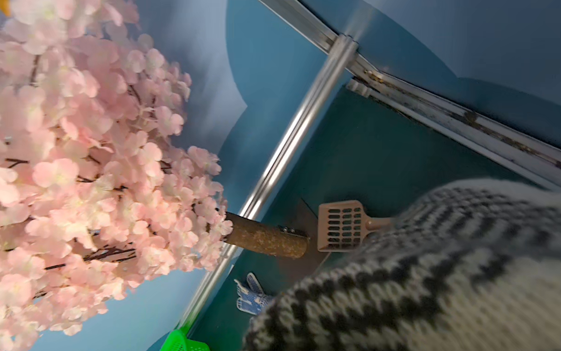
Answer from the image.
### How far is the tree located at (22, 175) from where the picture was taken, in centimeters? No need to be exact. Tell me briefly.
29 centimetres or so.

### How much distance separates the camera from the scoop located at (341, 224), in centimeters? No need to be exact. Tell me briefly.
Estimated at 60 centimetres.

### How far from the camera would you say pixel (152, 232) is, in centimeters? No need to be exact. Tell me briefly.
It's 45 centimetres away.

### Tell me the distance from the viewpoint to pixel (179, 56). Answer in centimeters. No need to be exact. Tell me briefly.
Estimated at 56 centimetres.

